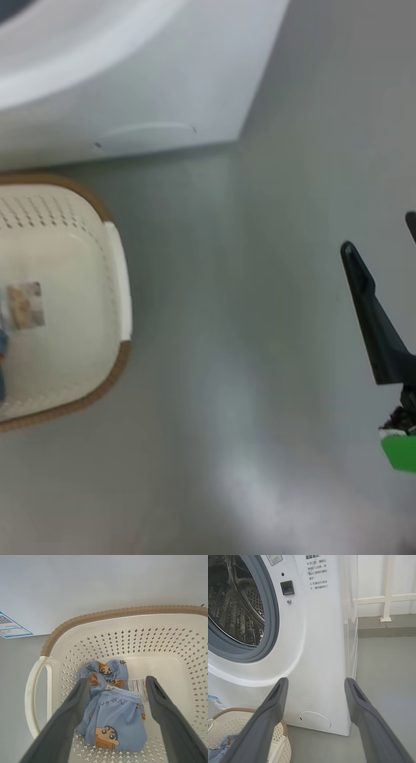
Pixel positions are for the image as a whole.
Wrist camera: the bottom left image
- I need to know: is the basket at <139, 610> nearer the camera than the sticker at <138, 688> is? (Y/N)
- Y
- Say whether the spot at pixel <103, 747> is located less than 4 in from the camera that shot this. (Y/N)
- N
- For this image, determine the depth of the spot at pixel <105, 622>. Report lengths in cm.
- 22.6 cm
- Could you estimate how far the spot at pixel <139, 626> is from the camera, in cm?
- 24.0 cm
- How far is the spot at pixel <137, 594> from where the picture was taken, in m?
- 0.209 m
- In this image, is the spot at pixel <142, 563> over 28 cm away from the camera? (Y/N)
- N
